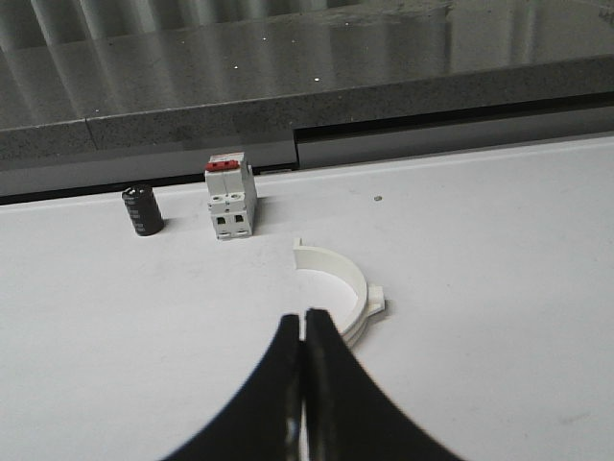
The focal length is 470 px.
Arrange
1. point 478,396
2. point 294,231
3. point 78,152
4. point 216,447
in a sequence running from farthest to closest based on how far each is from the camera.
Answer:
point 78,152 → point 294,231 → point 478,396 → point 216,447

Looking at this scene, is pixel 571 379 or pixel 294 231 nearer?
pixel 571 379

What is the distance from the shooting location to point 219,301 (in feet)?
1.270

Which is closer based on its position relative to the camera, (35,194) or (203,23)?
(35,194)

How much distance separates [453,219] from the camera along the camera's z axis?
0.444 metres

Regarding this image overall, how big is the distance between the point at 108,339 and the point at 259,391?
0.326 meters

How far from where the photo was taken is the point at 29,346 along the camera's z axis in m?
0.370

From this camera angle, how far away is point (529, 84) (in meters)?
0.516

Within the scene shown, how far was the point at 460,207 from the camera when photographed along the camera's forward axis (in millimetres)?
460

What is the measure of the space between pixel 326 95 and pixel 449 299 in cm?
27.0

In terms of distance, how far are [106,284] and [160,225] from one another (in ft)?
0.300

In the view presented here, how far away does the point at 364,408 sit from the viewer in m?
0.073

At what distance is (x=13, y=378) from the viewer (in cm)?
34.2

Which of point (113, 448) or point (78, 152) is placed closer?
point (113, 448)

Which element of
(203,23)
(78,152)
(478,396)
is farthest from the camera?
(203,23)

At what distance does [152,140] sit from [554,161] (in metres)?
0.445

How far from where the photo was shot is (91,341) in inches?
14.39

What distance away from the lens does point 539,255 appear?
38.3cm

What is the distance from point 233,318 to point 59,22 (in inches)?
40.23

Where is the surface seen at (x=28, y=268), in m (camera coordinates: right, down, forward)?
(-0.269, 0.048, 0.466)

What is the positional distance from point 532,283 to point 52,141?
51.0 cm

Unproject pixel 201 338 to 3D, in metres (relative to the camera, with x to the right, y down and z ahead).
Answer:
(-0.076, 0.089, 0.352)

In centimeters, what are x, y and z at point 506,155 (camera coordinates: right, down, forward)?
(23.1, -7.3, 54.3)
